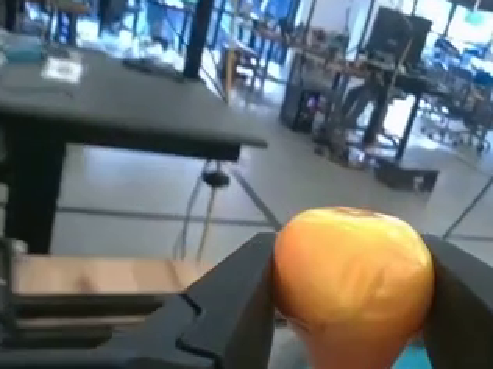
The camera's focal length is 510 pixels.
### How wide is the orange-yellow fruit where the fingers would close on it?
0.03 m.

